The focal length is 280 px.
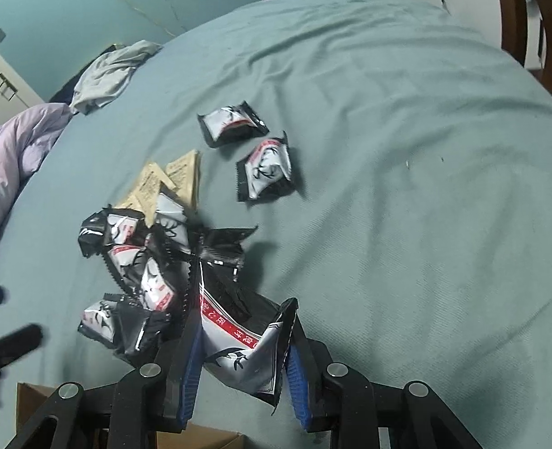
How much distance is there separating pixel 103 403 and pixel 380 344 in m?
0.15

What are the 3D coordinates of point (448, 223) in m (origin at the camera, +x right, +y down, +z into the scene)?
(0.127, -0.003, 0.176)

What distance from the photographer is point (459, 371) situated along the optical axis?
126mm

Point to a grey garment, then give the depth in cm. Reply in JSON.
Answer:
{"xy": [111, 75], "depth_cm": 57.8}

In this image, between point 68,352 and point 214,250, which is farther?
point 68,352

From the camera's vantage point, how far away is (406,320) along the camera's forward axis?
0.15 meters

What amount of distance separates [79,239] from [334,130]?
296 mm

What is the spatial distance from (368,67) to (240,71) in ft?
0.61

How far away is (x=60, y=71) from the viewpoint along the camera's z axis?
125.7 cm

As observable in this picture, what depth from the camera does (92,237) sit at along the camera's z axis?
25.8 centimetres

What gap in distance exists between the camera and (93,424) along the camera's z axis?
2.00 inches

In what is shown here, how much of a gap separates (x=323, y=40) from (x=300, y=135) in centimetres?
23.3

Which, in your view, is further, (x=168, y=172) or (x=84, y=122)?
(x=84, y=122)

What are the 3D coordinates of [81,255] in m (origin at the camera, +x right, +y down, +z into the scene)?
(-0.237, 0.034, 0.281)

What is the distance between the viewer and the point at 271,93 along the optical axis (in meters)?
0.32

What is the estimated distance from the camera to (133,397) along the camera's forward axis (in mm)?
56

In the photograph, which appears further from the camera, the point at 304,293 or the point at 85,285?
the point at 85,285

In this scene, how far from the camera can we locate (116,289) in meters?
0.23
